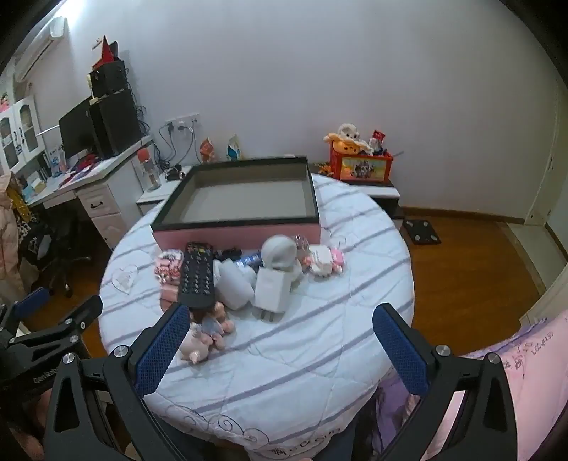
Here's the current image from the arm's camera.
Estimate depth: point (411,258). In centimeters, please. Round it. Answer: about 121 cm
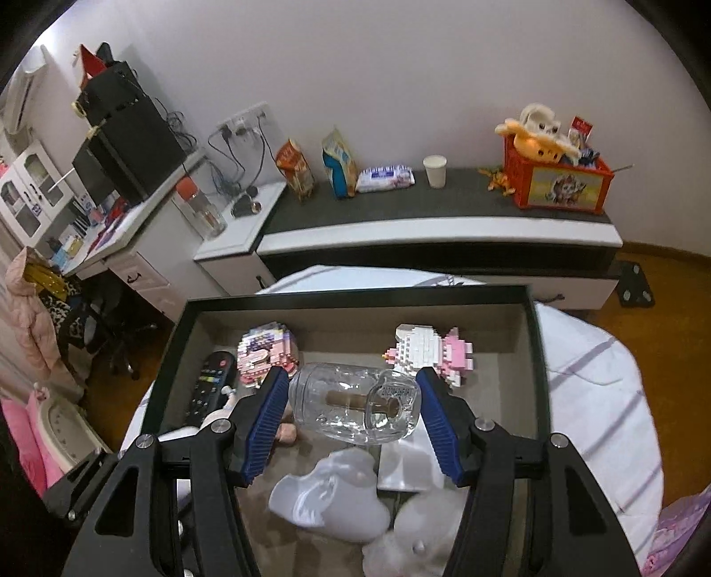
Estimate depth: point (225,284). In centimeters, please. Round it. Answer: about 105 cm
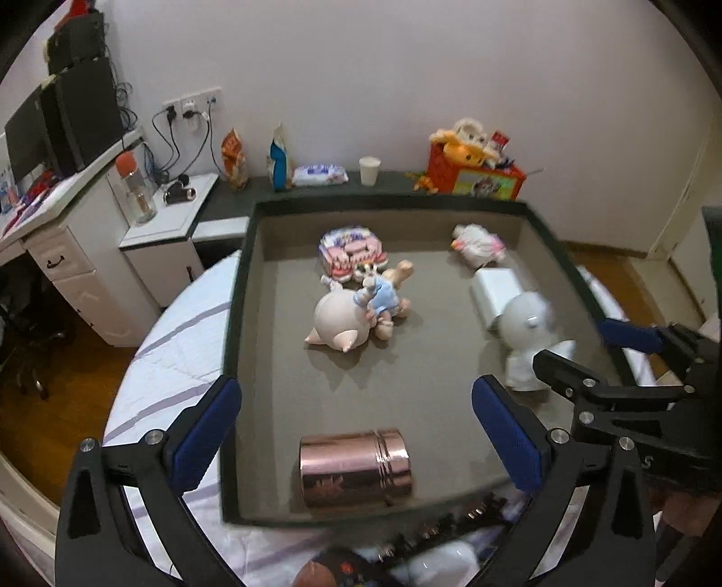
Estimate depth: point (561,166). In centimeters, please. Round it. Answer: about 100 cm
